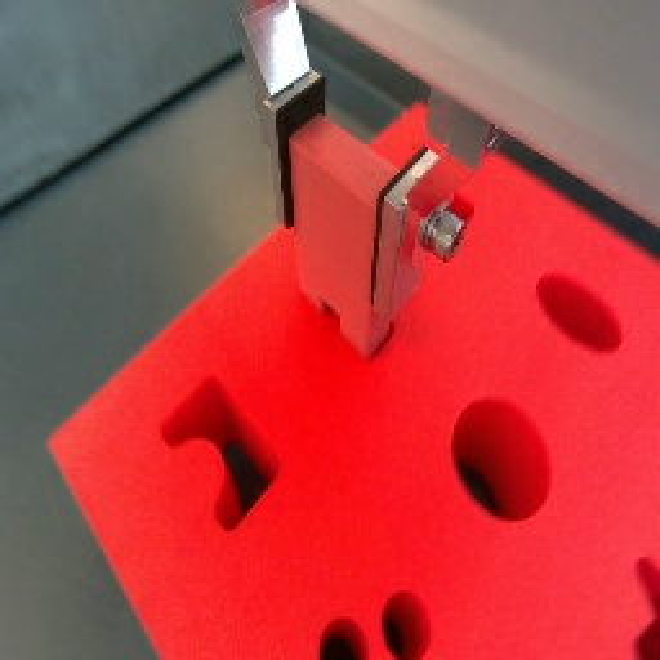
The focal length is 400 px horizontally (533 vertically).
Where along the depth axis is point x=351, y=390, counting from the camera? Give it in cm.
15.4
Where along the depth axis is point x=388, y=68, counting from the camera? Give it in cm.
33.1
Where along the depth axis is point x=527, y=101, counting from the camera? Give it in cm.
6.9
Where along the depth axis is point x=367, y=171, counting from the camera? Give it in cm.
12.3
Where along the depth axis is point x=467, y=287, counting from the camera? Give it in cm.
17.7
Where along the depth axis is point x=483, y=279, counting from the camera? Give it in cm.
17.9
